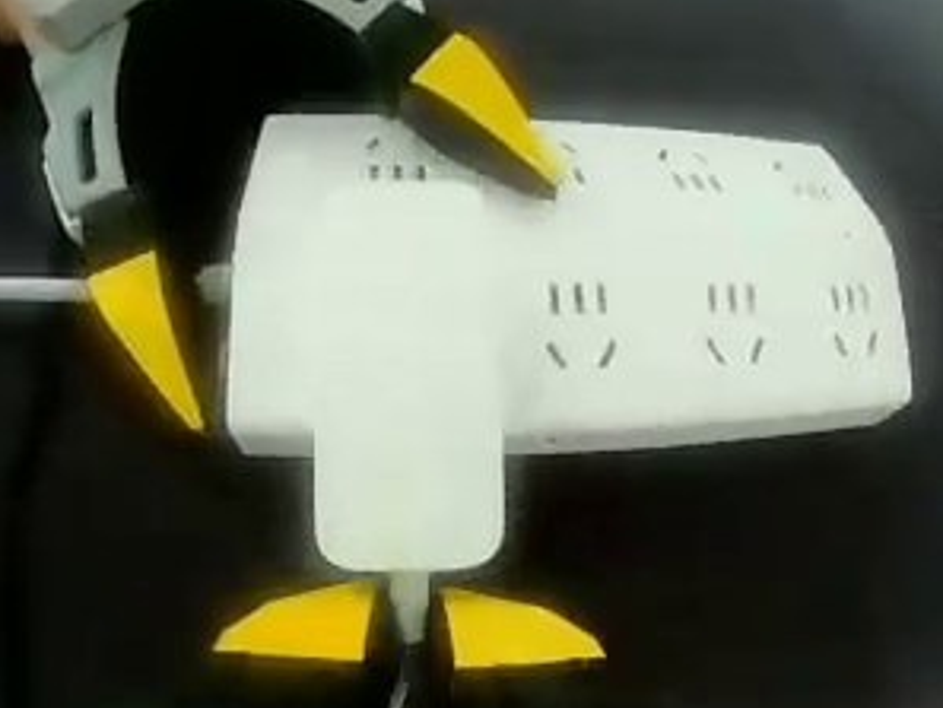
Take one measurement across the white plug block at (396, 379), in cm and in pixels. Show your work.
Physical size ~ 3.1 cm
Endpoints: (309, 385), (499, 372)
Size in the image = sqrt((499 - 309)**2 + (385 - 372)**2) = 190 px
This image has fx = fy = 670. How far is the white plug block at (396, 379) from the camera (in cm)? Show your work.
Depth = focal length * physical size / size in the image = 670 * 3.1 / 190 = 10.9 cm
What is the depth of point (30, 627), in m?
0.14
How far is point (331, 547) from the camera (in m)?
0.10
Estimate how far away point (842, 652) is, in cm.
14.5
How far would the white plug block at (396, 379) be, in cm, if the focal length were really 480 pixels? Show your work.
Depth = focal length * physical size / size in the image = 480 * 3.1 / 190 = 7.8 cm
